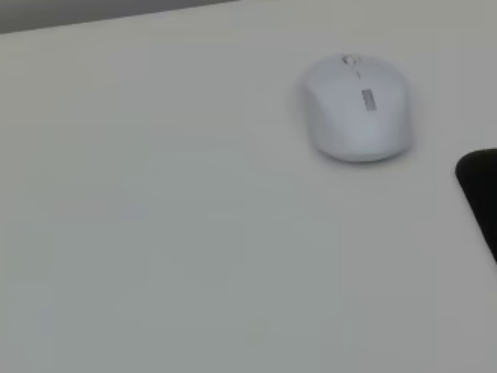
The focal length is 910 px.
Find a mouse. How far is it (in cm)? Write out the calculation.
Location: (358, 109)
Edges: (306, 111), (408, 105)
Size in pixels = √((408 - 306)² + (111 - 105)²) = 102 px
Physical size ≈ 6.0 cm
Depth = focal length × physical size / size in pixels = 910 × 6.0 / 102 = 53.5 cm
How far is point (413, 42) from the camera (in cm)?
60.5
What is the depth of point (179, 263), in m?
0.489
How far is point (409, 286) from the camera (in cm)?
47.1
